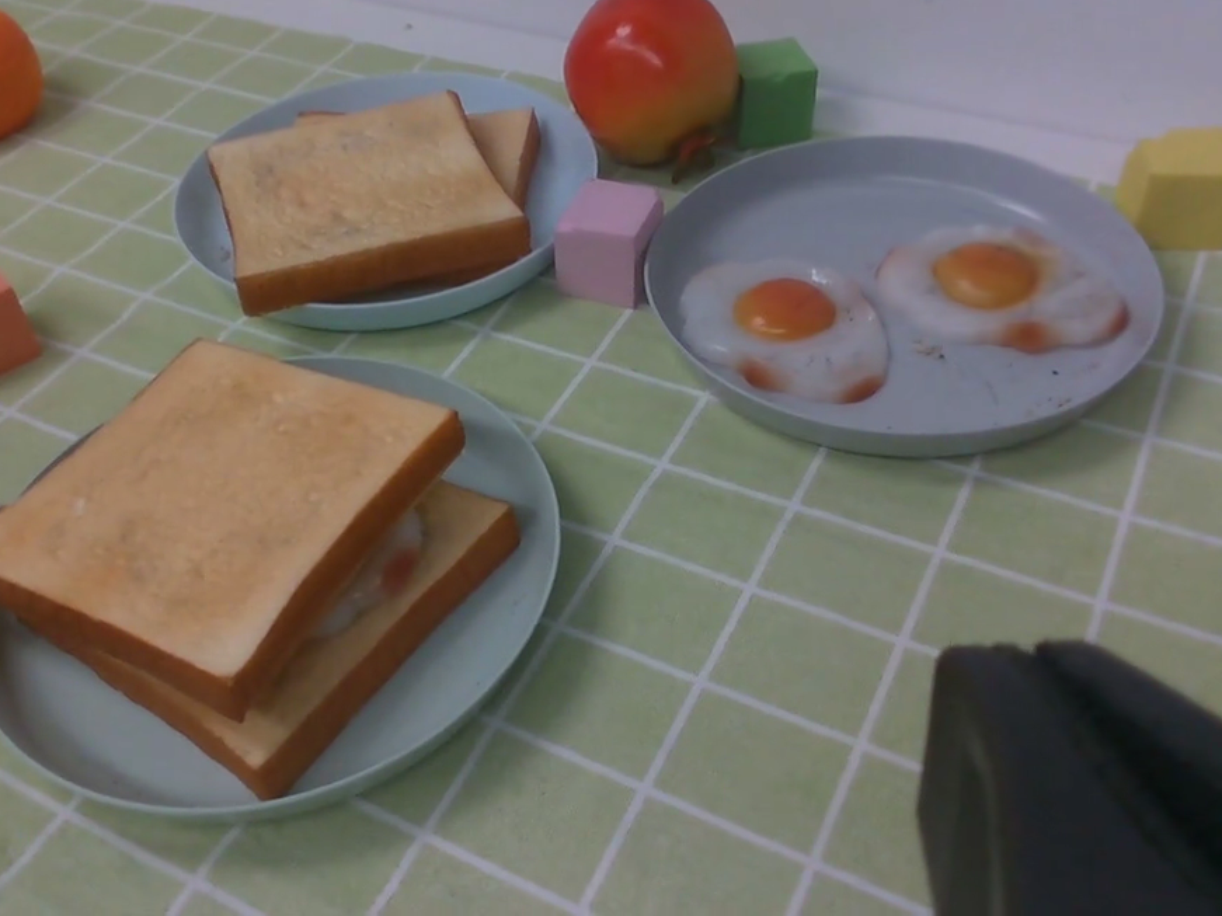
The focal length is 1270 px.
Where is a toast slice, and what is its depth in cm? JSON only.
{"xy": [180, 549], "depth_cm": 37.6}
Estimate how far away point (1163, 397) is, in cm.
45.1
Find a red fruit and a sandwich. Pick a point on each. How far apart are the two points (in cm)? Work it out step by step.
Red fruit: pixel (653, 51), depth: about 53.1 cm
Sandwich: pixel (366, 205), depth: about 51.7 cm
Gap in the image plane: about 13.5 cm
Depth gap = 53.1 - 51.7 = 1.4 cm
Distance = sqrt(gap in the image plane^2 + depth gap^2) = sqrt(13.5^2 + 1.4^2) = 13.6 cm
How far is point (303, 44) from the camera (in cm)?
70.9
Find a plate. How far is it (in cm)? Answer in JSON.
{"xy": [68, 721], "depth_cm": 38.3}
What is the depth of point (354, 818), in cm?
35.5
